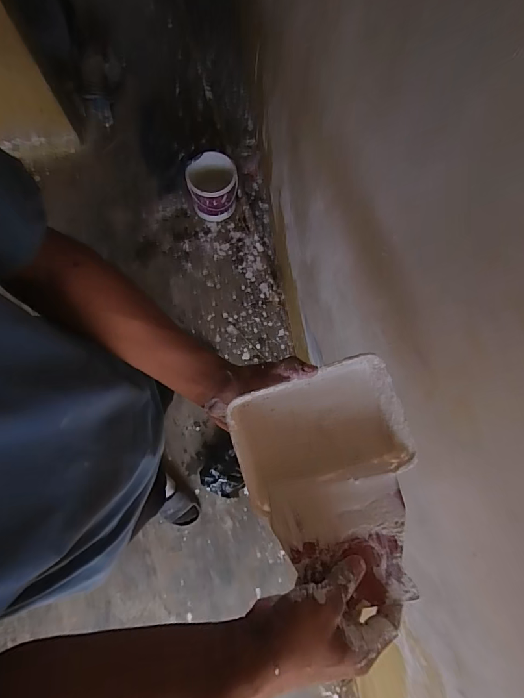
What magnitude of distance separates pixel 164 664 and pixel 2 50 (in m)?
1.498

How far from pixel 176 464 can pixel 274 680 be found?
3.330ft

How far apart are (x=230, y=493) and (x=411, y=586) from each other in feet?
2.997

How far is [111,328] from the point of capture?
35.6cm

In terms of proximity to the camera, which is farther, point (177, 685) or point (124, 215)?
point (124, 215)

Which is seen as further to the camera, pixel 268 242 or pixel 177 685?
pixel 268 242

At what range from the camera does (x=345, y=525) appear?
1.168 feet

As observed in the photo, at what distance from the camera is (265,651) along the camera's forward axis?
282 mm

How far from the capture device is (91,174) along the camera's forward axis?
134.7 cm

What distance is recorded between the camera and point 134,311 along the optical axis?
36.9 centimetres

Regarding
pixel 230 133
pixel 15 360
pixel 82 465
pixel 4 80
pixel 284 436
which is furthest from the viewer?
pixel 230 133

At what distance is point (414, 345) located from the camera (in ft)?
1.519

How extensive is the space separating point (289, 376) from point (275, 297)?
3.244 feet

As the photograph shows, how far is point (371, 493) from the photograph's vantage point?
0.364 m

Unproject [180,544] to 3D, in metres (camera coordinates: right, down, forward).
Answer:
(-0.265, 0.627, 1.202)

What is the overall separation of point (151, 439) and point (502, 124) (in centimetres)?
80.5

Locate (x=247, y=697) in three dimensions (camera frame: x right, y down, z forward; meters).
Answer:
(-0.011, 0.245, 0.269)

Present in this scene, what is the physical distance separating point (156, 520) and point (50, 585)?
935 millimetres

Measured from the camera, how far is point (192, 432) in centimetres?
127.5

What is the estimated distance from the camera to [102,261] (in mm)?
354

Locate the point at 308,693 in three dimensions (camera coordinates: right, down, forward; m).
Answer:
(0.130, 0.982, 1.100)

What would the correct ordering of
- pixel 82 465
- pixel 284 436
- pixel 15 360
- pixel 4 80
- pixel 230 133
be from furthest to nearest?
pixel 230 133 → pixel 4 80 → pixel 284 436 → pixel 82 465 → pixel 15 360

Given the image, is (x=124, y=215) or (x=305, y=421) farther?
(x=124, y=215)
